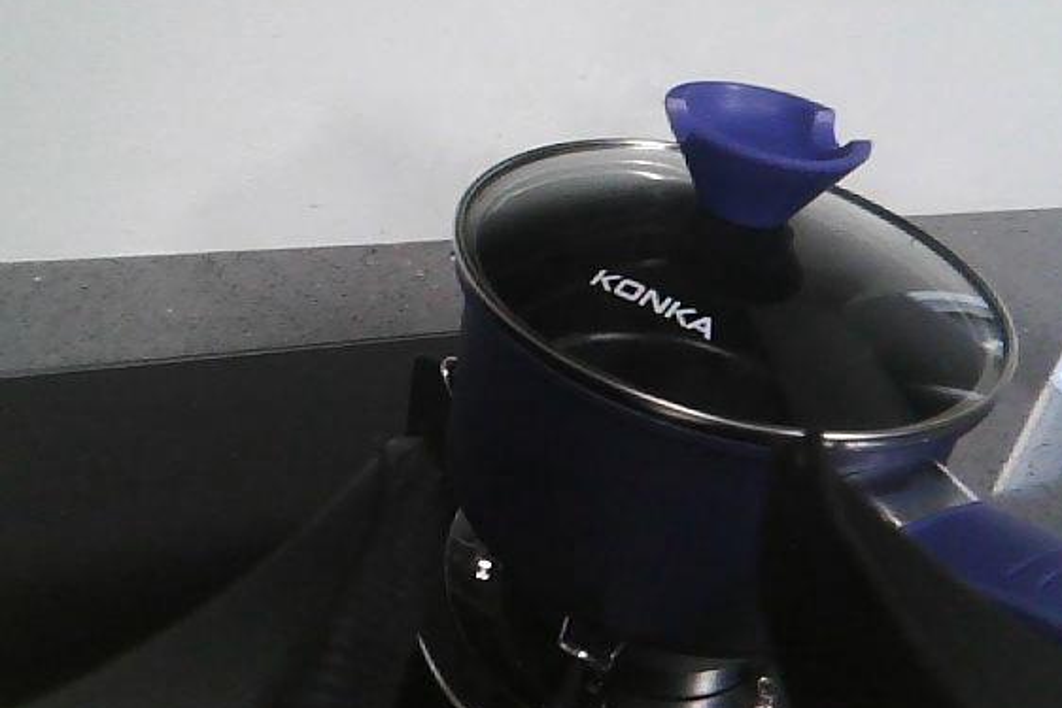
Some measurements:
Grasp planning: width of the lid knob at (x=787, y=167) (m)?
approx. 0.044 meters

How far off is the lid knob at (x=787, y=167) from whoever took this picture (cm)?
approx. 23.7 centimeters

